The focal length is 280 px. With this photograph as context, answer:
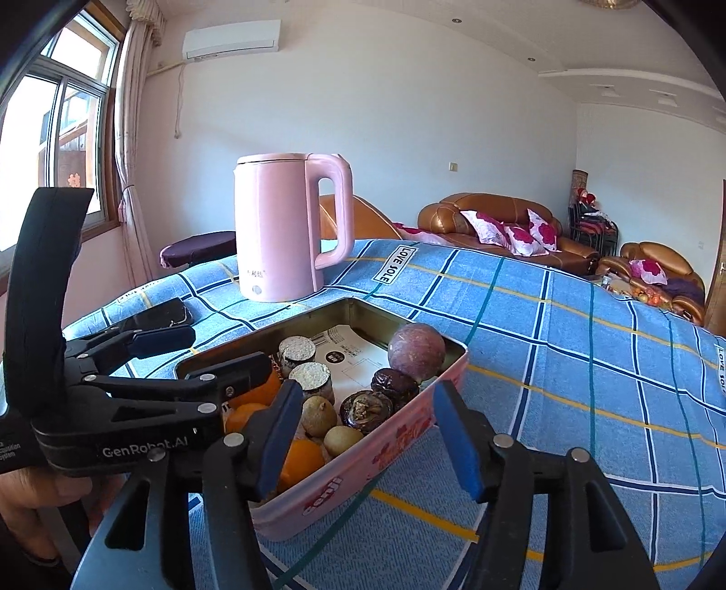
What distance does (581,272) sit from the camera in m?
2.308

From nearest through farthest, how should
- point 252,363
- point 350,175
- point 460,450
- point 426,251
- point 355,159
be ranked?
point 460,450 → point 252,363 → point 350,175 → point 426,251 → point 355,159

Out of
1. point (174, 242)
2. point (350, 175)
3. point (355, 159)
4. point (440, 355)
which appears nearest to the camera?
point (440, 355)

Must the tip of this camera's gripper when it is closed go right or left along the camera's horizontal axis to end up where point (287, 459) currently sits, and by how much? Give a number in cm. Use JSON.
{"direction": "left", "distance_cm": 4.6}

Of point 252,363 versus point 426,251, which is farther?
point 426,251

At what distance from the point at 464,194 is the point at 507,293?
2.551 meters

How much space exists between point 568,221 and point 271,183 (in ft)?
14.434

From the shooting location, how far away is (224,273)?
444 millimetres

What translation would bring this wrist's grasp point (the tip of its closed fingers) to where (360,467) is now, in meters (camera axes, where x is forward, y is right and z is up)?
(0.010, -0.005, -0.050)

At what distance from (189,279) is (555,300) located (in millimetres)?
564

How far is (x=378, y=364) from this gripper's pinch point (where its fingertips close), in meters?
0.138

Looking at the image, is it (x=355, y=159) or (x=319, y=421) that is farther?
(x=355, y=159)

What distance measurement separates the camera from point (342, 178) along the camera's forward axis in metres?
0.341

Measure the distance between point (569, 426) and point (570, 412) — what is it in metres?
0.018

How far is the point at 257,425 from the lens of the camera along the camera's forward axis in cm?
8.3

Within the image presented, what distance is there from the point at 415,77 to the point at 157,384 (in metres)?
2.913

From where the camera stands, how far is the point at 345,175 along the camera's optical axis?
1.116 feet

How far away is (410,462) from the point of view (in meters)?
0.171

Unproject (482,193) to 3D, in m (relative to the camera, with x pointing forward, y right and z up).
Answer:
(2.639, 1.254, 1.292)

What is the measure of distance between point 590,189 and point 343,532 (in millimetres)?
4751

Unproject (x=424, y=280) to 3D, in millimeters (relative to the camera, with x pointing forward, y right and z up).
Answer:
(399, 85, 47)

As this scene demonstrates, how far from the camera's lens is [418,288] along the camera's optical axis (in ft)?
1.278

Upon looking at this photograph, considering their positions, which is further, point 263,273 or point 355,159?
point 355,159

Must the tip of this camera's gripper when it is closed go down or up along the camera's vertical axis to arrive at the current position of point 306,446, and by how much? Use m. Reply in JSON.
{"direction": "down", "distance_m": 0.044}

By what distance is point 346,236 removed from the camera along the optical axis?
0.379m

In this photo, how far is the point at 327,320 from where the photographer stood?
294mm

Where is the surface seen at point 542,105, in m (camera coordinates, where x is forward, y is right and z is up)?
(2.358, 2.331, 2.745)
